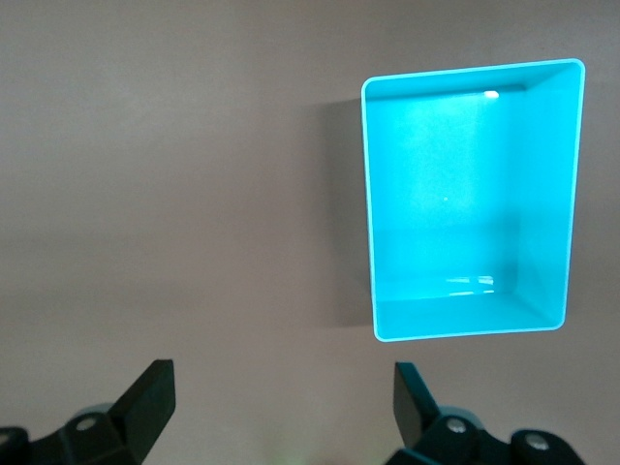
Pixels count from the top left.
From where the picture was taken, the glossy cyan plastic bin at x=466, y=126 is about 51.3 cm away.
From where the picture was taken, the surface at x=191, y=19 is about 49.1 cm away.
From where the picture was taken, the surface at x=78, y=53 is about 50.4 cm away.
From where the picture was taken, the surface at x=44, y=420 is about 64.2 cm away.
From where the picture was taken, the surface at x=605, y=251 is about 54.8 cm away.
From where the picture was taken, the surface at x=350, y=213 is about 54.6 cm away.
